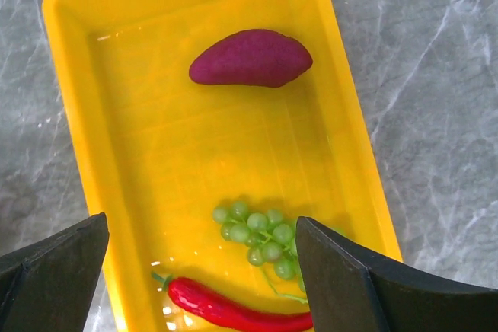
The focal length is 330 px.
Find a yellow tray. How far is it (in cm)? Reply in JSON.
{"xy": [137, 152], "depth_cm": 34.5}
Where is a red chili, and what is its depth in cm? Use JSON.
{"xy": [228, 308], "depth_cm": 30.9}
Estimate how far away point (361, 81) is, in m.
0.34
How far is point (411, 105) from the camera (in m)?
0.34
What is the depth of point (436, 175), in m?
0.33
